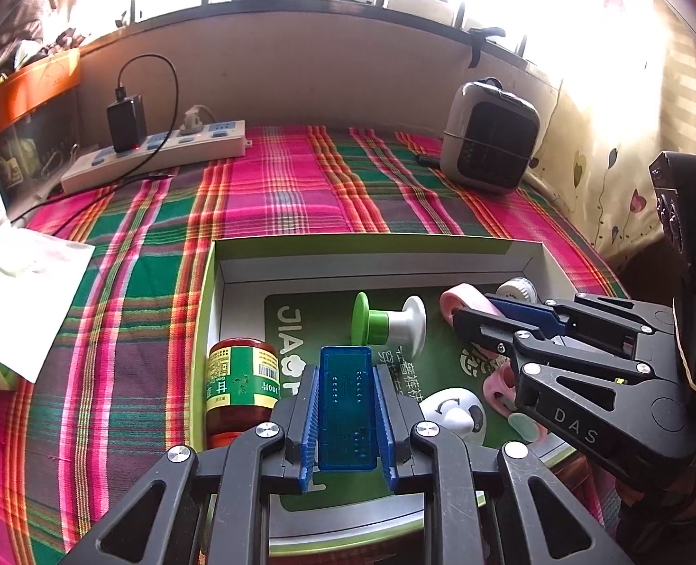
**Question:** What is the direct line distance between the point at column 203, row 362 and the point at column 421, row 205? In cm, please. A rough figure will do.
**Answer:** 24 cm

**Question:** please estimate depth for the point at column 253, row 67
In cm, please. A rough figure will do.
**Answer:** 35 cm

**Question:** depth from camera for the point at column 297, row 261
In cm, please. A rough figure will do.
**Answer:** 17 cm

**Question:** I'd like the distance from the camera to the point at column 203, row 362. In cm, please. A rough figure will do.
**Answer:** 11 cm

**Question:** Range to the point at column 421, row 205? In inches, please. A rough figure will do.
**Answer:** 11 in

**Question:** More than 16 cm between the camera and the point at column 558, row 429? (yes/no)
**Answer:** No

